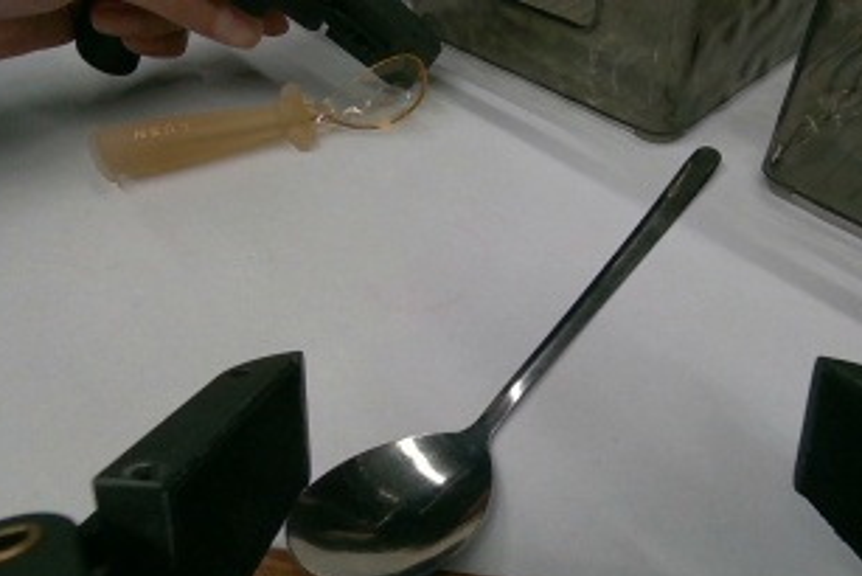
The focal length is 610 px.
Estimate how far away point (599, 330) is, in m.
0.170
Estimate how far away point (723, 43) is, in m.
0.207
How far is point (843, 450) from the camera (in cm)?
8.8
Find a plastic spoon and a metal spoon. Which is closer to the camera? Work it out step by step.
Plastic spoon: pixel (147, 147), depth ≈ 22.9 cm
Metal spoon: pixel (386, 515), depth ≈ 12.0 cm
Comparison: 12.0 < 22.9
Answer: metal spoon
